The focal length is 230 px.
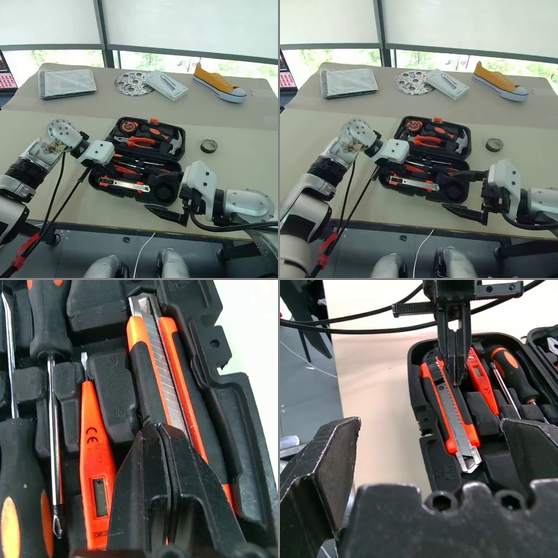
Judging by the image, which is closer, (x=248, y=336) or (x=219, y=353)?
(x=219, y=353)

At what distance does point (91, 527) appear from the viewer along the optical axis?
3.95 inches

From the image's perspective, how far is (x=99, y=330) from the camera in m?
0.137

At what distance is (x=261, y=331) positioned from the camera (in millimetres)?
143

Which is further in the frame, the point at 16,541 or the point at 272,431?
the point at 272,431

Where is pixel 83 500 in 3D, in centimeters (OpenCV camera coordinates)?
(-2.5, 3.7, 10.4)

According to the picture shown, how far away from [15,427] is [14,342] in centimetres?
5.5

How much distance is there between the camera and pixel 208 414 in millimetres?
115

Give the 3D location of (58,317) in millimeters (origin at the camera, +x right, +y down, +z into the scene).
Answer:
(-46, -58, 131)

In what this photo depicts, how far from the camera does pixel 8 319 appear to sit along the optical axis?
0.138 meters

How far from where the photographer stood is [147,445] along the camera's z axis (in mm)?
76

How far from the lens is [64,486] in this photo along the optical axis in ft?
0.372

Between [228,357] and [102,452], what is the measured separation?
7.7 cm

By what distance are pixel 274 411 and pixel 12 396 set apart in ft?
0.478

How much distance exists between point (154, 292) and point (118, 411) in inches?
3.20

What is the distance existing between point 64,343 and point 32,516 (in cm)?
9.1

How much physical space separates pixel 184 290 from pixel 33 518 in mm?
142

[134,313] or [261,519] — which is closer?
[261,519]

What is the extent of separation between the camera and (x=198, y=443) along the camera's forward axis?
10.8cm

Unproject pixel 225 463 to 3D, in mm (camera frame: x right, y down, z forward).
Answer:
(42, 22, 109)

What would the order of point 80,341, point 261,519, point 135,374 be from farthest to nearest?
point 80,341, point 135,374, point 261,519

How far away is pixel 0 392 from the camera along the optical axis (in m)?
0.123

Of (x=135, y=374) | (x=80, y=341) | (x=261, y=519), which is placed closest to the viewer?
(x=261, y=519)
